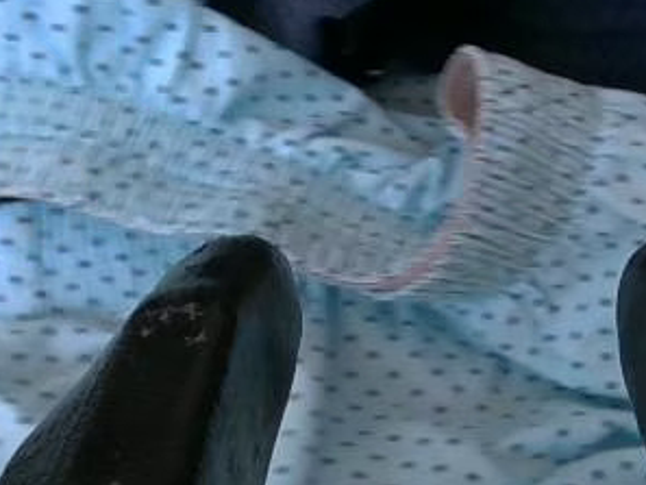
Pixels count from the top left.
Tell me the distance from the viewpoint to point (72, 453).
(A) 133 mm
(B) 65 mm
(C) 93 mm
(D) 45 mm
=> (B)
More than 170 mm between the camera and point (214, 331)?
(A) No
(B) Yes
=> (A)
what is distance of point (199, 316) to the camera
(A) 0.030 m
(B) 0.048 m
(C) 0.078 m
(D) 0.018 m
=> (C)
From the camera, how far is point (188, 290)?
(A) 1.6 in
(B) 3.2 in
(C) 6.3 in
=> (B)
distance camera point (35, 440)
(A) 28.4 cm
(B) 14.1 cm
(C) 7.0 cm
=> (C)
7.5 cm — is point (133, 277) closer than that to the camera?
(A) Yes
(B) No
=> (B)
